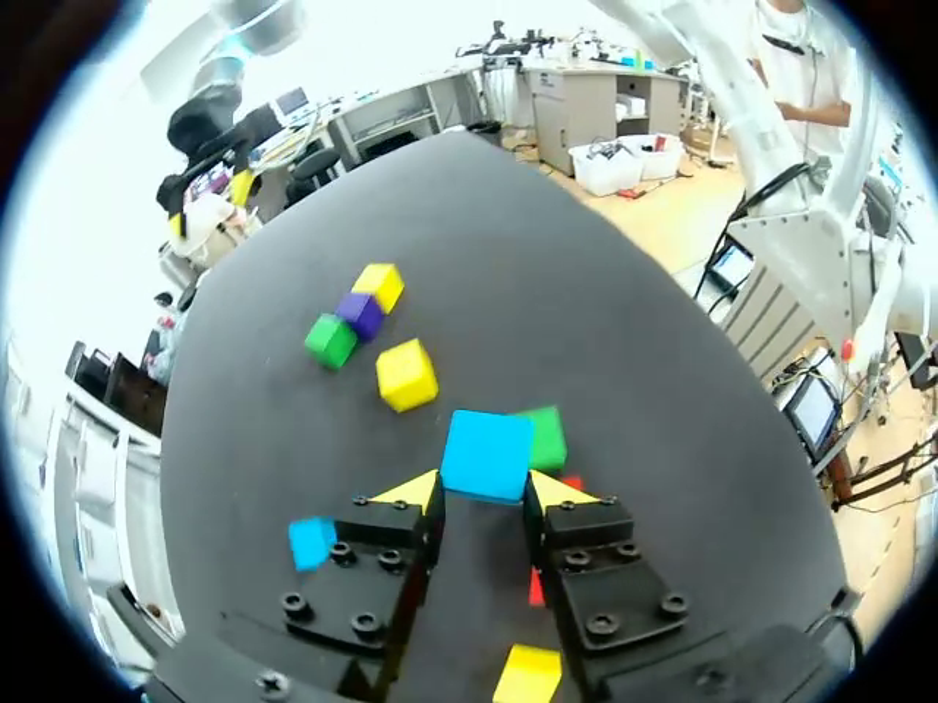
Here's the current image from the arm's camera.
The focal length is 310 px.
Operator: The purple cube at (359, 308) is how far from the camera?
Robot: Seen from the camera, the purple cube at (359, 308) lies at a depth of 243 millimetres.
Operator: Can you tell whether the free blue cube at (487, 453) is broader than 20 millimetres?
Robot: Yes.
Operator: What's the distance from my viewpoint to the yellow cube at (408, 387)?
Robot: Along the camera's viewing axis, the yellow cube at (408, 387) is 202 millimetres out.
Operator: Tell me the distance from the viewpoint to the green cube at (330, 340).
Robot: Measured from the camera, the green cube at (330, 340) is 234 millimetres away.
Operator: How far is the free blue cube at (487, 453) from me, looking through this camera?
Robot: Relative to the camera, the free blue cube at (487, 453) sits at a depth of 117 millimetres.
